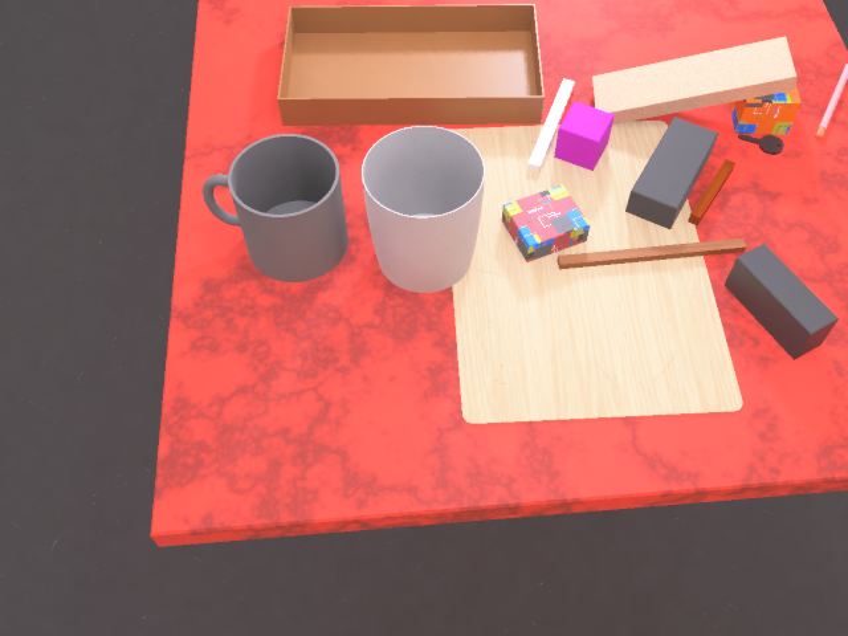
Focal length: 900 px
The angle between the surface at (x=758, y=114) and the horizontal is 90 deg.
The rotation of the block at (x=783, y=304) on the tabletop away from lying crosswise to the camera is 60 deg.
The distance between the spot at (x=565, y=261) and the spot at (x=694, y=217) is 5.3 inches.
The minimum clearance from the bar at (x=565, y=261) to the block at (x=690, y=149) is 0.9 inches.
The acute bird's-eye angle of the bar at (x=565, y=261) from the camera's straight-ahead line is 85 deg.
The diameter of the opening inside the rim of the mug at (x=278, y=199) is 3.5 inches.
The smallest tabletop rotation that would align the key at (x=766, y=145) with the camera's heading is 85 deg.
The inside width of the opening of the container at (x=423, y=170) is 3.9 inches.
